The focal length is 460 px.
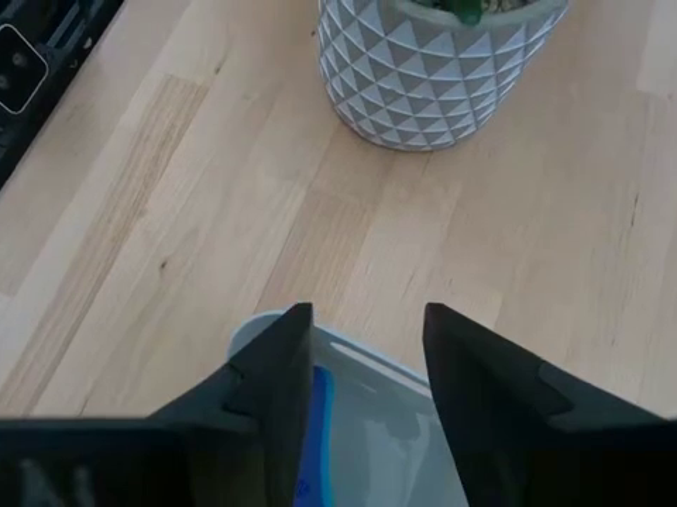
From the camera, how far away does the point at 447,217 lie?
29.9 centimetres

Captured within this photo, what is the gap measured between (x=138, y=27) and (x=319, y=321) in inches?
10.05

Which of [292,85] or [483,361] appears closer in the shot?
[483,361]

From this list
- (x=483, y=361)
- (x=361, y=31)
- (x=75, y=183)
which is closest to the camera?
(x=483, y=361)

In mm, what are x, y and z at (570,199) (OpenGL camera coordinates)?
(155, 36, -305)

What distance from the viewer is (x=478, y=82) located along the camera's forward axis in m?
0.231

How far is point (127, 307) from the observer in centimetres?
27.7

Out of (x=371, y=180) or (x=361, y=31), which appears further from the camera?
(x=371, y=180)

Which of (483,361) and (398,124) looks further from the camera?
(398,124)

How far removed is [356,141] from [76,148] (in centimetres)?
19.0

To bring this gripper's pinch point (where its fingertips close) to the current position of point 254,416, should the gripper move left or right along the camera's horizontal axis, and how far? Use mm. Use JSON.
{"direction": "left", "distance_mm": 20}

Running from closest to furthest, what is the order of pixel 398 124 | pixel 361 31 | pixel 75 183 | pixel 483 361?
1. pixel 483 361
2. pixel 361 31
3. pixel 398 124
4. pixel 75 183

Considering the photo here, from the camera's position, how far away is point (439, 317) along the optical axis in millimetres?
104

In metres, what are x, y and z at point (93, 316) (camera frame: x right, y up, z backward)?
(-0.150, -0.038, -0.275)

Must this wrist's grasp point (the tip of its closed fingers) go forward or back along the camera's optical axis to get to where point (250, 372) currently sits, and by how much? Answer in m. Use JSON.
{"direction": "back", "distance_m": 0.037}

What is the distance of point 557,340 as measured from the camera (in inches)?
10.99

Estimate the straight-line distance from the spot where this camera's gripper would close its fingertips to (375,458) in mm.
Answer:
177

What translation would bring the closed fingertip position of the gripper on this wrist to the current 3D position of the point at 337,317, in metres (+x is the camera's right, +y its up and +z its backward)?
(-0.009, -0.021, -0.170)

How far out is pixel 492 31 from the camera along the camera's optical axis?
19.4 centimetres

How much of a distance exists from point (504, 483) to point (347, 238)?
0.226 m

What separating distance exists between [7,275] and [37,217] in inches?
1.59

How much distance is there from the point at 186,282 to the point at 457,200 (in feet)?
0.598

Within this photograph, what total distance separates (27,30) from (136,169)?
10.8cm

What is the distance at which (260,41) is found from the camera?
33.1 centimetres

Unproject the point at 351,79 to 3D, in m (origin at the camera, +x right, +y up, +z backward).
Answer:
(0.007, 0.098, -0.257)

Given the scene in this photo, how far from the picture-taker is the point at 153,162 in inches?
11.93

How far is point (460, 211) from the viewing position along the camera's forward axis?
30.0cm
